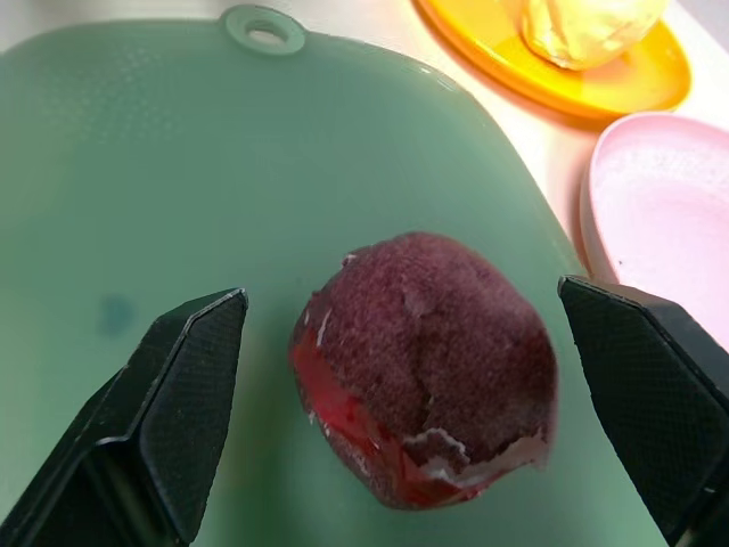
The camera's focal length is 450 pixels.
is the dark red ball over 40 millimeters wide
Reply YES or NO.
YES
